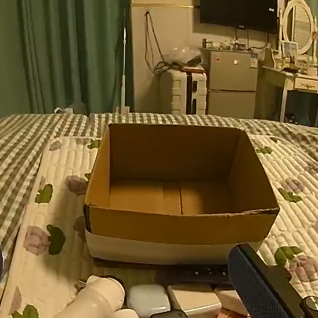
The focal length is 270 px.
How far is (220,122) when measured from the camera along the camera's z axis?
2.306ft

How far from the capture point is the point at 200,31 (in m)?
2.134

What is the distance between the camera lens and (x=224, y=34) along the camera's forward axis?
215.2 cm

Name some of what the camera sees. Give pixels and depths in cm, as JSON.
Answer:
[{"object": "white block", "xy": [195, 301], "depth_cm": 27.8}, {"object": "dressing table", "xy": [308, 85], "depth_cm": 195.6}, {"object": "white bottle", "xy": [83, 312], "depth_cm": 23.1}, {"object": "empty cardboard box", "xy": [181, 218], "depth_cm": 27.3}, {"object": "fridge", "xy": [232, 81], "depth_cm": 197.4}, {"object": "pale blue case", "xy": [149, 301], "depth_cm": 27.6}]

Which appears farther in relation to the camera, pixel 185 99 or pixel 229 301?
pixel 185 99

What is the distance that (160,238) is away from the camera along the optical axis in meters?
0.288

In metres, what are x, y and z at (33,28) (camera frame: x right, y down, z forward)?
(-1.020, -1.131, 1.961)

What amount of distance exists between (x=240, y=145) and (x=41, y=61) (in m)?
2.168

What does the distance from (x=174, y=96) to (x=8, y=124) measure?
1.460 metres

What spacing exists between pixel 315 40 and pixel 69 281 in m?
2.788

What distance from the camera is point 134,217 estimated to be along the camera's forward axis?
0.272 metres

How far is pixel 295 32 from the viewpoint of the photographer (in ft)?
6.997

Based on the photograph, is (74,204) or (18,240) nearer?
(18,240)

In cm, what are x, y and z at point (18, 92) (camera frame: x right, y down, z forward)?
(-109.8, -54.5, 193.3)

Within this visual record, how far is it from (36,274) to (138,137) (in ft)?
0.838

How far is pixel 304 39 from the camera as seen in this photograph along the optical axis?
7.074ft

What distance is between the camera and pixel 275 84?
2.099 m

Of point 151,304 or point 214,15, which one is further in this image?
point 214,15
